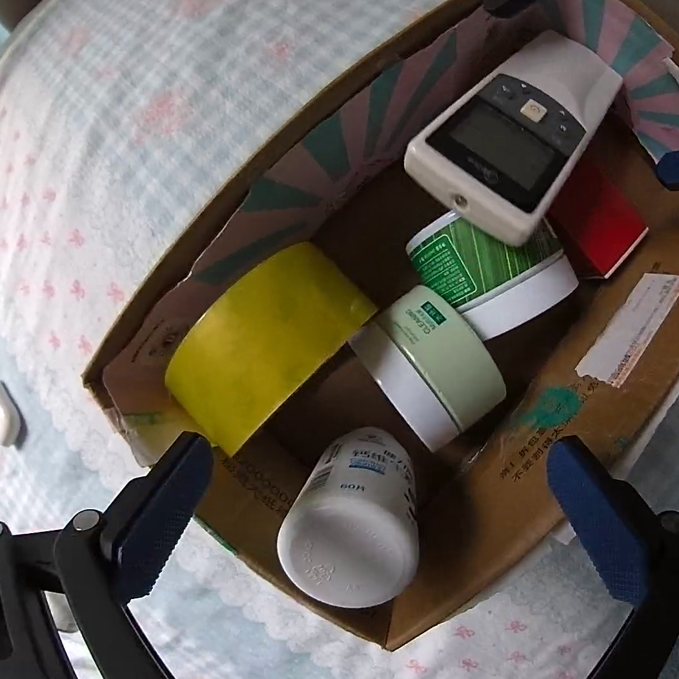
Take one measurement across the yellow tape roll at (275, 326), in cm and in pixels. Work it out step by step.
Real size ≈ 4.2 cm
Edges: (218, 298), (303, 383)
Apparent size = √((303 - 218)² + (383 - 298)²) = 120 px
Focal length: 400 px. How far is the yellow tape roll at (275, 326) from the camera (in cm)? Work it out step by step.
Distance from the camera = focal length · real size / apparent size = 400 · 4.2 / 120 = 14.0 cm
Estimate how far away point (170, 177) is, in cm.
22.5
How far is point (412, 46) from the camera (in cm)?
13.1
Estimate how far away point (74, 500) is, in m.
0.227
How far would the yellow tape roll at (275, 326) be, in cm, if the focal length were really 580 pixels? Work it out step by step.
Distance from the camera = focal length · real size / apparent size = 580 · 4.2 / 120 = 20.3 cm
